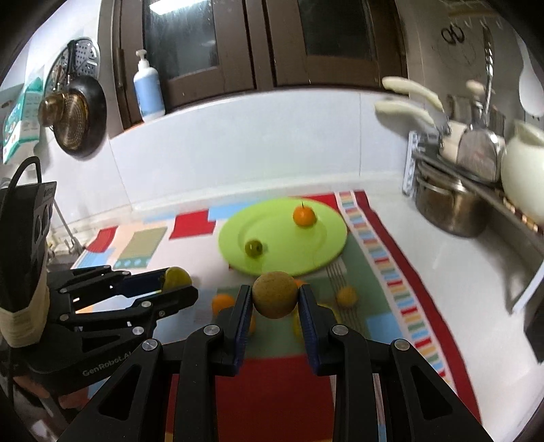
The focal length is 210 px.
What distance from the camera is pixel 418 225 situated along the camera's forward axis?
0.356m

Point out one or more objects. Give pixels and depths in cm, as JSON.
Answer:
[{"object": "round brownish fruit", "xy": [274, 299], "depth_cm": 10.9}]

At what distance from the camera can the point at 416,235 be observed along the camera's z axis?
0.333 metres

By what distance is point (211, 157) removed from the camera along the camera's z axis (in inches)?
16.56

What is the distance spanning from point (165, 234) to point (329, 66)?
21.44 inches

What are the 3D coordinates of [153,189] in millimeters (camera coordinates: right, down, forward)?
(-304, -111, 451)

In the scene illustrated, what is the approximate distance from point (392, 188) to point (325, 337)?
1.649 feet

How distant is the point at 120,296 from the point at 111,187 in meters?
0.330

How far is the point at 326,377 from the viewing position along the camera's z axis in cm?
17.3

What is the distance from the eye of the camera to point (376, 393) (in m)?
0.119

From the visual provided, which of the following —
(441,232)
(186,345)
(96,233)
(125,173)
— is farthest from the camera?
(96,233)

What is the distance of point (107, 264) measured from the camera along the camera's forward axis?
36.1 cm

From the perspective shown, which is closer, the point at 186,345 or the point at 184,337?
the point at 186,345

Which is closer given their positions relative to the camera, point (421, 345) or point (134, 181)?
point (421, 345)

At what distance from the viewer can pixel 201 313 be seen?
0.839 ft

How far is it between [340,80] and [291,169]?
0.258 m

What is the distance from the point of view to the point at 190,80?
0.365m

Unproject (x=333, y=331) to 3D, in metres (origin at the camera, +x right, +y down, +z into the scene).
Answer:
(0.022, 0.037, 0.072)
